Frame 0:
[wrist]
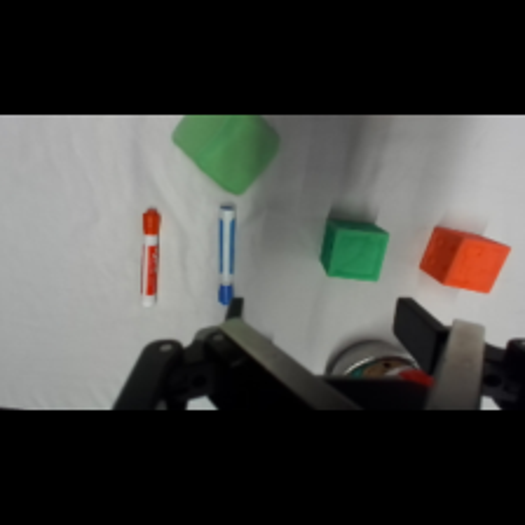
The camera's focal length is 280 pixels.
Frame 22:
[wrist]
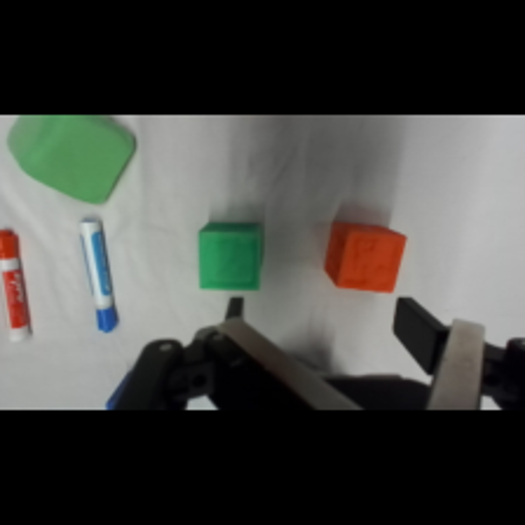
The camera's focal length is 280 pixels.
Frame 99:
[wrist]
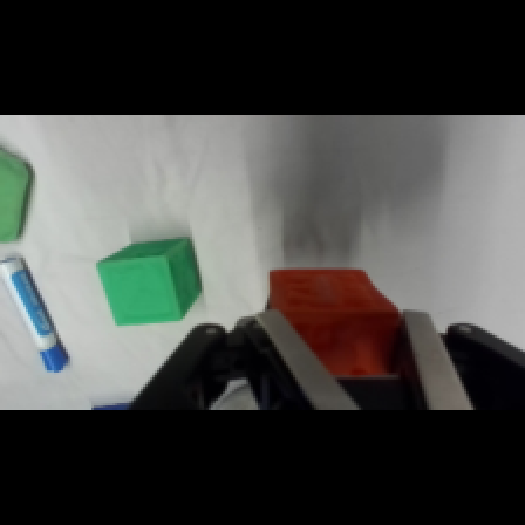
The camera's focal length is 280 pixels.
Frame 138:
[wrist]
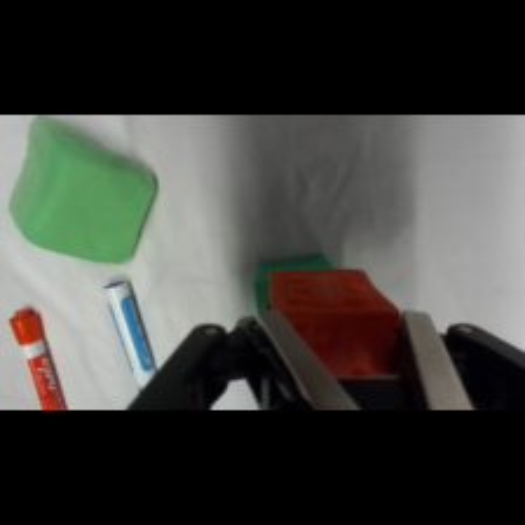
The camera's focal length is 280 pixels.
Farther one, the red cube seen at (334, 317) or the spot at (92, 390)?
the spot at (92, 390)
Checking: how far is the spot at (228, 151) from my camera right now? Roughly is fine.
21cm
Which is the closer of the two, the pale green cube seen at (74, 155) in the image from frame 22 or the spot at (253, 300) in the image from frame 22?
the pale green cube seen at (74, 155) in the image from frame 22
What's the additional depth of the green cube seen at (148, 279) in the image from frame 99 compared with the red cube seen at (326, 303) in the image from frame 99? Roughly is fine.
9cm
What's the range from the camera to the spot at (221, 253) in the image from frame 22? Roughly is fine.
25cm
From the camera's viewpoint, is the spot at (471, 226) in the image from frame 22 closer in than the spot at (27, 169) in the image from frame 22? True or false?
false
